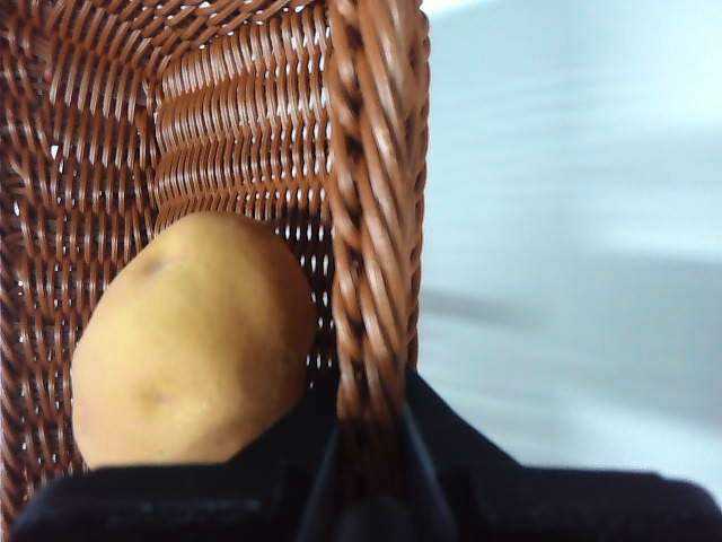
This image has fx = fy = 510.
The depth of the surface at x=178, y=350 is 12.8 cm.
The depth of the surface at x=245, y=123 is 19.1 cm.
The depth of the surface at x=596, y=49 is 27.1 cm.
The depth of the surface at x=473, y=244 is 28.5 cm.
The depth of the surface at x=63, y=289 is 21.0 cm.
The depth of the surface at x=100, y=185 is 22.0 cm.
